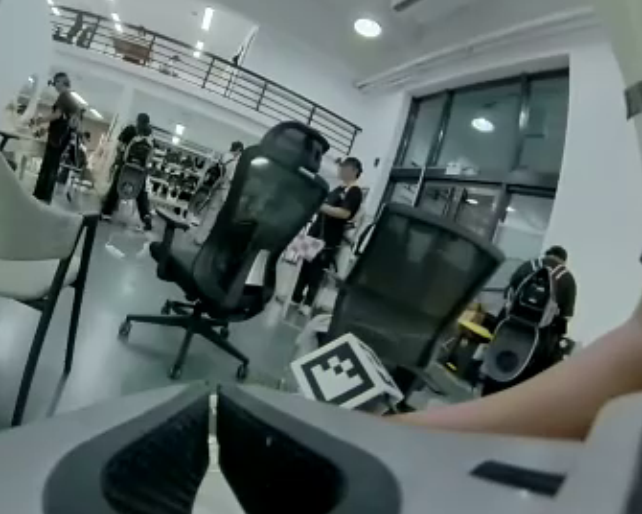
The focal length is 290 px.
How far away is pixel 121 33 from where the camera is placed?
12.927 ft

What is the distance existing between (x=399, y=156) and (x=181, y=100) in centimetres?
476.6

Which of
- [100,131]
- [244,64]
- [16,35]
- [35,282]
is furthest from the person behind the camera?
[244,64]

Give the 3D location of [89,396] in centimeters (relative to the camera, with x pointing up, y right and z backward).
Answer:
(-50.1, -73.6, -71.1)

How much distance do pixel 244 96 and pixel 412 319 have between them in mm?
5976

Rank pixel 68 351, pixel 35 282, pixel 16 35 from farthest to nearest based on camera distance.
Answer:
pixel 16 35
pixel 68 351
pixel 35 282

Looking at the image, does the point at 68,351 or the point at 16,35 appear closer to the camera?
the point at 68,351

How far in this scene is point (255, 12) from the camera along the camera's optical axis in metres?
4.960

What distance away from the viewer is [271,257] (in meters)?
1.251

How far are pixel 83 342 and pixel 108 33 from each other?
21.823ft

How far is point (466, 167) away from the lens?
4.945 metres

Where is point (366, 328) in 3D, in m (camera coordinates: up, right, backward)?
(-0.277, 0.184, -1.167)

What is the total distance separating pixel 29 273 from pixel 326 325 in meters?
1.031

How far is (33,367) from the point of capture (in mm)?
455

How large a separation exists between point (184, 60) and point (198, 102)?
44.39 inches

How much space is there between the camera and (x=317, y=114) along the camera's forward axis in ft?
21.276

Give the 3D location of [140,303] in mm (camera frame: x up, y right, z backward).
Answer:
(-306, -1061, -1501)

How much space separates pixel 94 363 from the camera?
0.862 metres

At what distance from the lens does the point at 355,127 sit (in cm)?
696.3

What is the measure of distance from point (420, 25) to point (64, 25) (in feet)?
24.087

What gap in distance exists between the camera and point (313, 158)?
1.143 m

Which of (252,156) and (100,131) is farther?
(100,131)
